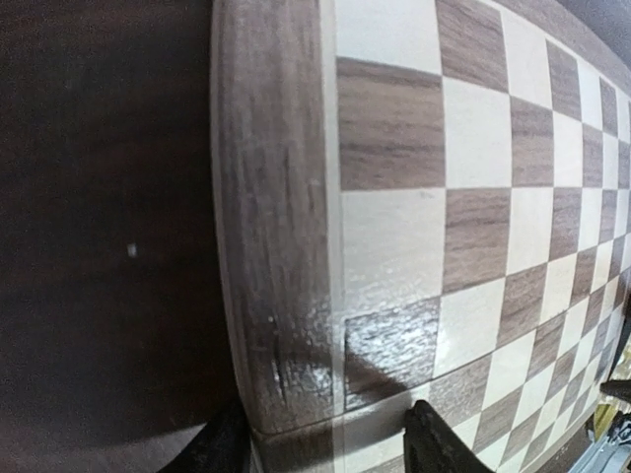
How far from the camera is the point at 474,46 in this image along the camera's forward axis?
0.247 ft

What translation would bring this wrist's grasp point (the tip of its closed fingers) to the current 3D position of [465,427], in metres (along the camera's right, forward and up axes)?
(0.053, 0.014, -0.017)

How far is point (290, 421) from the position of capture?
0.236ft

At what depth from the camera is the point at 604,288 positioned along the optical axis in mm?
146

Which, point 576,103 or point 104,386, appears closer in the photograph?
point 104,386

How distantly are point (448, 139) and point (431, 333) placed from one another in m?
0.051

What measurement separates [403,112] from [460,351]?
0.233 feet

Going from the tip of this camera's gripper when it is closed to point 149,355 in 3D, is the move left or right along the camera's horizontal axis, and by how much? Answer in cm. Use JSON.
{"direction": "left", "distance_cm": 5.2}

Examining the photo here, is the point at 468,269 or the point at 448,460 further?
the point at 468,269

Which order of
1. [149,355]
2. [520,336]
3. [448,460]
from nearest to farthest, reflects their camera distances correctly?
1. [448,460]
2. [149,355]
3. [520,336]

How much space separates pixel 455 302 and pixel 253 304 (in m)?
0.056

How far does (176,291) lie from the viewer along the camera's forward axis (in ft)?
0.280

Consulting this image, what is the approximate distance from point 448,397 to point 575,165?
10.4 cm

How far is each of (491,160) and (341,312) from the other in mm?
60

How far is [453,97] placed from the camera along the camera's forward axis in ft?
0.245

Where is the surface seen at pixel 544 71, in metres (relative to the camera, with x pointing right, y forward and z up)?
(0.080, 0.090, 0.063)

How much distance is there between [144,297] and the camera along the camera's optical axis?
8.2 centimetres

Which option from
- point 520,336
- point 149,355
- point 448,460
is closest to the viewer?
point 448,460

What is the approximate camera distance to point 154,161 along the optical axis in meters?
0.078

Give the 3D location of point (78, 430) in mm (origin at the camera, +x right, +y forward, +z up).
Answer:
(-80, 76, -60)

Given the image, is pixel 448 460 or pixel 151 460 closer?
pixel 448 460

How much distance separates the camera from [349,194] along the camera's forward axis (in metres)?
0.067

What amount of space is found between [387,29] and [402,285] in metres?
0.061

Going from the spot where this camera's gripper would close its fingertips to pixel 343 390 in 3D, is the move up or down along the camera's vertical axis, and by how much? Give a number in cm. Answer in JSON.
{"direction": "up", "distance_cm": 1.8}

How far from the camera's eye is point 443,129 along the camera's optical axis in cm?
7.5

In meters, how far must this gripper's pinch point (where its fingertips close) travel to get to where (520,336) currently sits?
0.077

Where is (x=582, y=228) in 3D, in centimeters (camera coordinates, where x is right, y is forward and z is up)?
(11.4, 11.7, 0.8)
